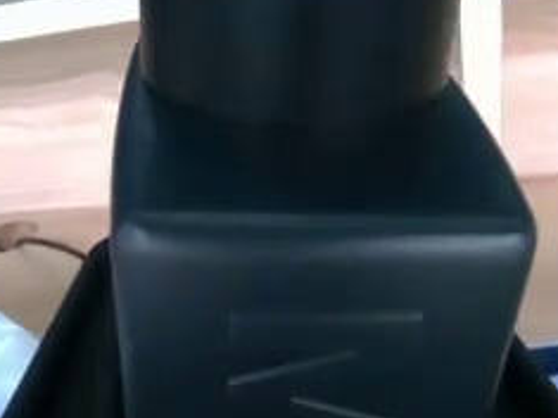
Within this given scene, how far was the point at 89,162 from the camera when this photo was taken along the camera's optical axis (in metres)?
0.542

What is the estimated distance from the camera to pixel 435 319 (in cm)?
6.7

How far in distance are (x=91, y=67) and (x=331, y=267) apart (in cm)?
46.5

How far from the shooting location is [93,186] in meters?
0.554

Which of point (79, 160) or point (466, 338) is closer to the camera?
point (466, 338)

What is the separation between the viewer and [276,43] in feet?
0.225

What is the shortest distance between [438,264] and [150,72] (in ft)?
0.111

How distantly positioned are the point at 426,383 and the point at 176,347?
0.022m

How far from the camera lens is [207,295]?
0.209ft

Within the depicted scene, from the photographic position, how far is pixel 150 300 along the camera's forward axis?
6.4cm

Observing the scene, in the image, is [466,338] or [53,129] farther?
[53,129]

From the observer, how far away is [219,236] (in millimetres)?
62

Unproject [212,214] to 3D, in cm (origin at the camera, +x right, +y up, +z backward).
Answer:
(-0.5, -0.1, -6.2)

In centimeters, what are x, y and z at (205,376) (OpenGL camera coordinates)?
(-0.7, -1.5, -6.8)

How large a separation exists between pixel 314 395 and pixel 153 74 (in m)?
0.034

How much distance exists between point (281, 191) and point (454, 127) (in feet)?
0.063

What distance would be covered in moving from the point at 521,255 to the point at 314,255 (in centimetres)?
1.7

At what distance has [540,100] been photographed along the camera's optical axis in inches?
19.38

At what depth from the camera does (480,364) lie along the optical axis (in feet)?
0.228

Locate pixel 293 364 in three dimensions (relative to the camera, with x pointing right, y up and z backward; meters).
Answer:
(0.001, -0.014, -0.068)

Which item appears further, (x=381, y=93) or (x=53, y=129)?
(x=53, y=129)
